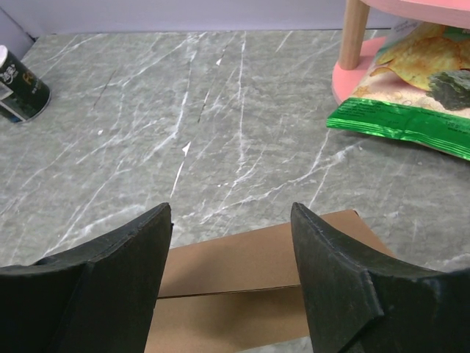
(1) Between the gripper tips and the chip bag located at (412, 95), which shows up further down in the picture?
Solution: The gripper tips
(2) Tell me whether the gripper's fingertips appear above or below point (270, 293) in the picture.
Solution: Above
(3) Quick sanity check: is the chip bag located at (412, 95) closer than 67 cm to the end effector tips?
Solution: Yes
